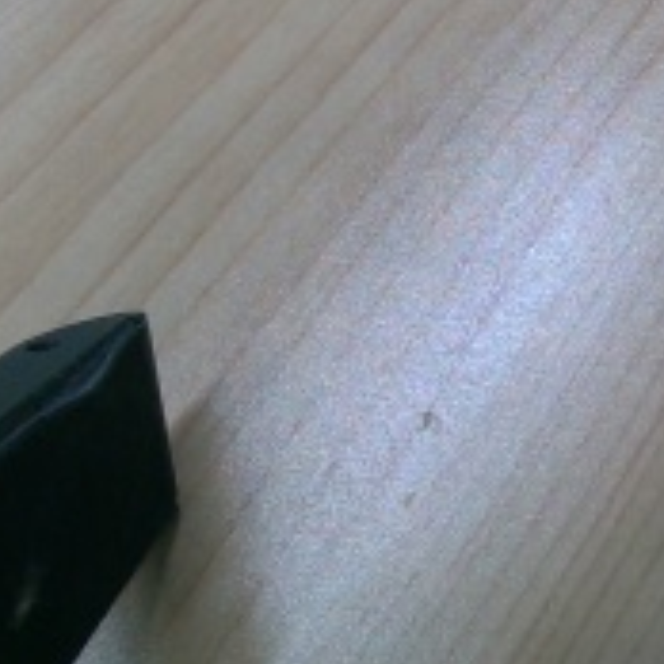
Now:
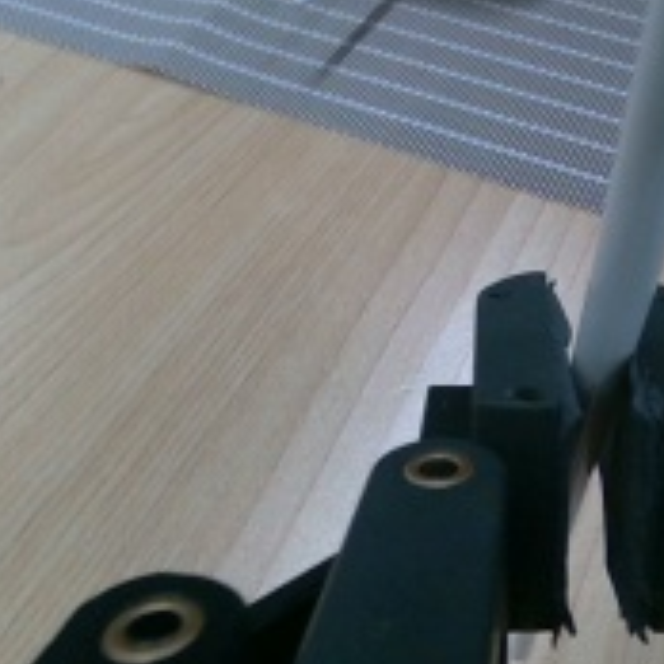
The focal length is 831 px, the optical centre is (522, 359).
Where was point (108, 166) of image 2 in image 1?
out of view
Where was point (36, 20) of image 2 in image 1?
out of view
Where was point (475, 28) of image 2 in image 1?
out of view
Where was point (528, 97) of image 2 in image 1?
out of view
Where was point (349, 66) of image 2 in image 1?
out of view
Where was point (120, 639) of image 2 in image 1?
on the gripper
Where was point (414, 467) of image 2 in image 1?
on the gripper
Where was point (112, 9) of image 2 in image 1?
out of view
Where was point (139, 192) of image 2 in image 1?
out of view
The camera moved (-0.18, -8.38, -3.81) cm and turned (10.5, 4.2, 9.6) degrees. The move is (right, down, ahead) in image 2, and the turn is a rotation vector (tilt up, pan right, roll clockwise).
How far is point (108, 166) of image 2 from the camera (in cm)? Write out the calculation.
Same point in image 1: out of view, so can't triangulate
Estimated depth ≈ 24.1 cm
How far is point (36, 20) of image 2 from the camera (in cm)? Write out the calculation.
Same point in image 1: out of view, so can't triangulate
Estimated depth ≈ 27.8 cm
